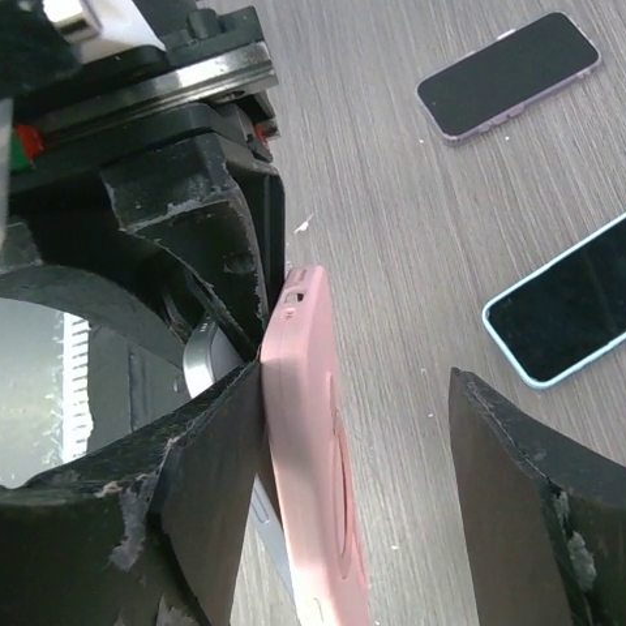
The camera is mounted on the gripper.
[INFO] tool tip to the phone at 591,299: 30 cm.
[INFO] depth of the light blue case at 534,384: 39 cm.
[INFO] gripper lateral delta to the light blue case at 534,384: Right 12 cm.
